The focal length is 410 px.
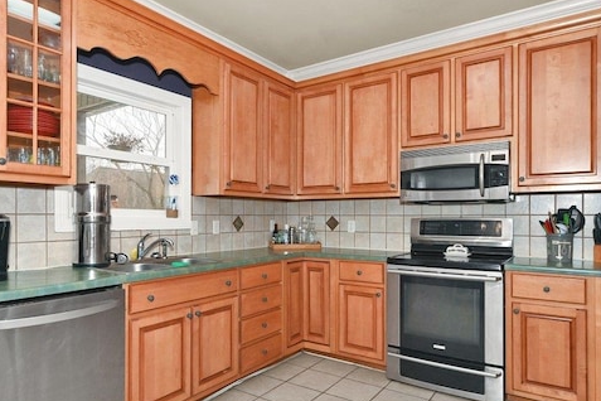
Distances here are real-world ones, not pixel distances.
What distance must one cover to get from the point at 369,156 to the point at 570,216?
4.66 feet

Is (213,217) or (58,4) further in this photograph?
(213,217)

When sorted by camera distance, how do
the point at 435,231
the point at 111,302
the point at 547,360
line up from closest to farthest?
the point at 111,302 → the point at 547,360 → the point at 435,231

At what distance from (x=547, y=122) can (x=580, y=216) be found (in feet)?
2.11

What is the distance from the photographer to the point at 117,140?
2735 millimetres

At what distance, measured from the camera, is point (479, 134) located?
2.97 m

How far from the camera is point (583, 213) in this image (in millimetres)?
2894

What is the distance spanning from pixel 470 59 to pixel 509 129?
1.87ft

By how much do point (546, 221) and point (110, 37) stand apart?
3.01 m

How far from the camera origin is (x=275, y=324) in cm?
311

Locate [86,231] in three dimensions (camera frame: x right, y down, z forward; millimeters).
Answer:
(-1196, 173, 2225)

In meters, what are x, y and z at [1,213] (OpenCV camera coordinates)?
(-1.55, 0.07, 2.05)

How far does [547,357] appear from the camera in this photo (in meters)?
2.50

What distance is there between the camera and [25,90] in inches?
76.4

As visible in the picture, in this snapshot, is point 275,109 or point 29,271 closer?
point 29,271

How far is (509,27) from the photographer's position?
2.90m

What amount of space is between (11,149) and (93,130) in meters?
0.74

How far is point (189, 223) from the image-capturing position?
10.2ft

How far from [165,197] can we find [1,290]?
1554 millimetres

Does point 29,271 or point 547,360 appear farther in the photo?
point 547,360

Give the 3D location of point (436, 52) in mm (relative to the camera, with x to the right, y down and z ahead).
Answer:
(980, -1068, 3124)

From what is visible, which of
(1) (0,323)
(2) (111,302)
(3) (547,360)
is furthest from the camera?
(3) (547,360)

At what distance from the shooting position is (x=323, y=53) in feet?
11.2
